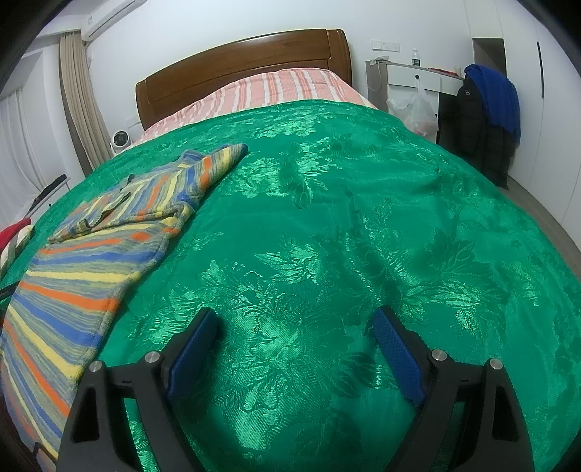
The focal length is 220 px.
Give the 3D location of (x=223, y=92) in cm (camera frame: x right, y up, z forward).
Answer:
(-48.6, 107.9, 121.8)

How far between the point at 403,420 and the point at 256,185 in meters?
0.22

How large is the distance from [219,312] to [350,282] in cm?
7.1

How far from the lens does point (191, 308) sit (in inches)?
4.45

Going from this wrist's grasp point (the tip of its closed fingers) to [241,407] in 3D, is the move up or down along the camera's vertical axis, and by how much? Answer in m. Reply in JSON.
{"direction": "down", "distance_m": 0.030}

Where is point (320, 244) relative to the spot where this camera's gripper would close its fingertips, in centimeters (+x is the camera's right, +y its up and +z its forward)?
(1.5, 3.9, 0.9)

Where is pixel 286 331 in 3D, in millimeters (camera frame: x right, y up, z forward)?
(-3, -38, 99)

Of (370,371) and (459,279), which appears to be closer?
(370,371)

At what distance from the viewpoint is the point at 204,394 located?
0.08 m

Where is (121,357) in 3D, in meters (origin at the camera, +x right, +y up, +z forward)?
(-0.096, -0.061, 0.086)

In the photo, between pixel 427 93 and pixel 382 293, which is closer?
pixel 382 293

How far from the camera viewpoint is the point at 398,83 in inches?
39.94

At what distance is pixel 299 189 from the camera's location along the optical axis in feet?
0.64

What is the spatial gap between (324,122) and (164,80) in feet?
6.36

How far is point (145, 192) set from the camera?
0.26 m

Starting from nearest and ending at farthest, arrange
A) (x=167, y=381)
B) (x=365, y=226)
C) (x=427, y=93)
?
(x=167, y=381) < (x=365, y=226) < (x=427, y=93)

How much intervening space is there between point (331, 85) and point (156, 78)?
5.006 feet

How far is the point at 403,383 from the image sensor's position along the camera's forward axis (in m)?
0.07

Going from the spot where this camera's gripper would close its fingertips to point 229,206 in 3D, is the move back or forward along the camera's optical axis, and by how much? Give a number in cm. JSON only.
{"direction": "forward", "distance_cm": 6.3}

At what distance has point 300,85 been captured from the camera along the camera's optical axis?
3.598 feet

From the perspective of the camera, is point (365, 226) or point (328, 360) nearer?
point (328, 360)

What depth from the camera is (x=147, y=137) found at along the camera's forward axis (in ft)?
3.84

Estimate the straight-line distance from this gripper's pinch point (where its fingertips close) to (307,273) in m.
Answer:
0.02

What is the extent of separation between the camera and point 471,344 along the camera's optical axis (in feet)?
0.24

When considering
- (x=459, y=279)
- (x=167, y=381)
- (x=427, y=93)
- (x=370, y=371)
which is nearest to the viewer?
(x=167, y=381)

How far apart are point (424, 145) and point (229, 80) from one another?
167.8 cm
